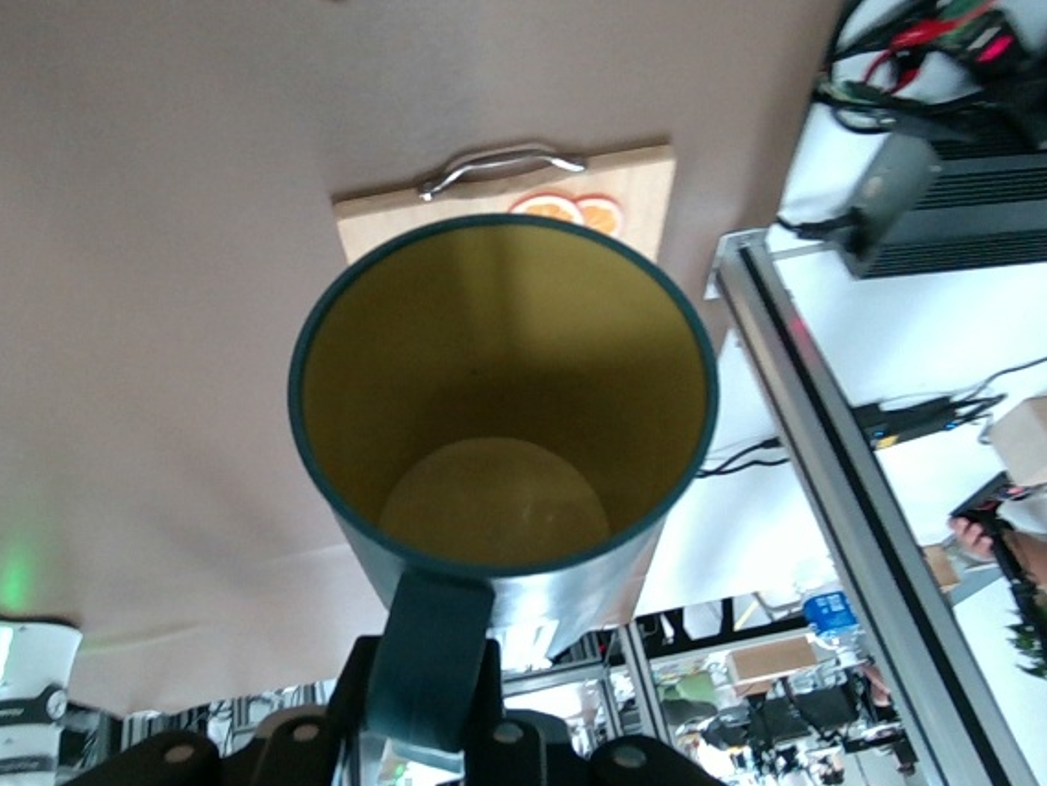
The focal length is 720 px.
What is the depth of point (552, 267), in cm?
16.7
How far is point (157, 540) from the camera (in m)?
0.885
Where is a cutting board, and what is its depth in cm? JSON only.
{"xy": [633, 177], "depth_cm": 49.8}
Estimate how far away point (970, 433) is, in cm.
106.6
